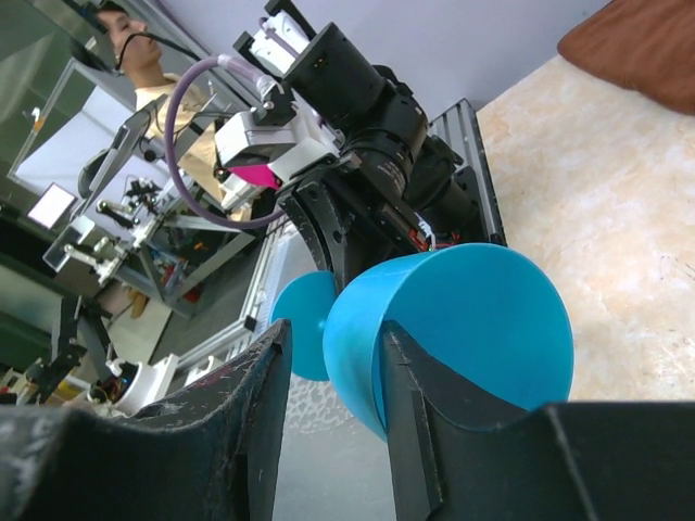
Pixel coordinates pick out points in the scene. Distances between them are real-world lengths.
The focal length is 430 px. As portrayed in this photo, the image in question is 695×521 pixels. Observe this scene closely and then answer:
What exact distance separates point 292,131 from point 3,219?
14.685ft

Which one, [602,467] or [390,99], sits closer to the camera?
[602,467]

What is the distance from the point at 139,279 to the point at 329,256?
3713mm

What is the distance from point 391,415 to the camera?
10.1 cm

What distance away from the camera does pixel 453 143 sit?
692mm

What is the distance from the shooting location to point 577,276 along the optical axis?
40.2 centimetres

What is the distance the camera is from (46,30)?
8.475ft

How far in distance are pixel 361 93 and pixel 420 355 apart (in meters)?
0.27

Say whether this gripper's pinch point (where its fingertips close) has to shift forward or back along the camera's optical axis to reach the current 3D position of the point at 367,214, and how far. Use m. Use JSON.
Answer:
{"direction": "forward", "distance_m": 0.146}

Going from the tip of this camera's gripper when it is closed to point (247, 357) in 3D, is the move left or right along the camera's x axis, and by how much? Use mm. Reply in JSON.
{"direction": "left", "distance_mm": 20}

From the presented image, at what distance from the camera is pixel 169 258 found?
12.375ft

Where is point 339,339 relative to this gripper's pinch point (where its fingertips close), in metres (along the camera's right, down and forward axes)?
(0.001, 0.010, 0.021)

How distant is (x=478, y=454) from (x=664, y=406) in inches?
0.82

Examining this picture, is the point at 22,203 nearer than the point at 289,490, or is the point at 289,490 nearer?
the point at 289,490

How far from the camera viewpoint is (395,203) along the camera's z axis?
30.1cm

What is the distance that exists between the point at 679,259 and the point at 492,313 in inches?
11.39

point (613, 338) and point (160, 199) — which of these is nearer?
point (613, 338)

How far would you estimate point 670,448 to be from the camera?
0.03m

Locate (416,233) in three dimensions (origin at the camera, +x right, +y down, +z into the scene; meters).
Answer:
(0.050, -0.022, 0.310)

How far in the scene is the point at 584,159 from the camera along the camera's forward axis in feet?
1.57

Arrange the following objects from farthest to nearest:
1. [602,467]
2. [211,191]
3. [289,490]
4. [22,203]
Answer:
[22,203] → [211,191] → [289,490] → [602,467]

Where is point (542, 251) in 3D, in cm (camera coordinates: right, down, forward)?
(20.7, -1.4, 44.8)

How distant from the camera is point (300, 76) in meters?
0.31

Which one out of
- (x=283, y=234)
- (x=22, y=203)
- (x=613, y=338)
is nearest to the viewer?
(x=613, y=338)

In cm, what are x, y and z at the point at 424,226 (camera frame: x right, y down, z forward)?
(11.0, -5.4, 61.0)

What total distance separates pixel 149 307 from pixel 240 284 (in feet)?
5.26

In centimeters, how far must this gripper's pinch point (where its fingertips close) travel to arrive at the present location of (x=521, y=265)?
6.9
